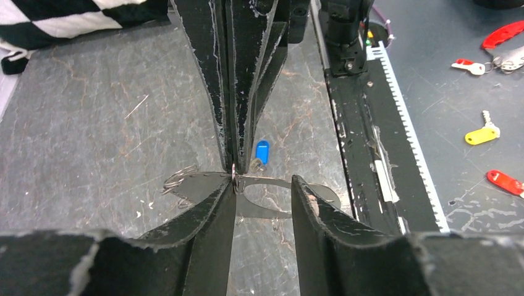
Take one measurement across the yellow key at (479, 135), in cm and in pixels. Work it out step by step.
True size ~ 5.1 cm
Opposite edges: (466, 140), (496, 130)
Apparent size = sqrt((496 - 466)**2 + (140 - 130)**2) = 32 px
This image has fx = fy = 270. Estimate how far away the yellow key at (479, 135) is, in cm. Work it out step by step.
Depth = focal length * true size / apparent size = 270 * 5.1 / 32 = 43.0 cm
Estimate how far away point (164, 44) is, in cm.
62.7
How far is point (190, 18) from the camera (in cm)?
10.1
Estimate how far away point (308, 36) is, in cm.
58.7
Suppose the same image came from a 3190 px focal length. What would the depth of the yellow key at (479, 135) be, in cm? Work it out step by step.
Depth = focal length * true size / apparent size = 3190 * 5.1 / 32 = 508.4 cm
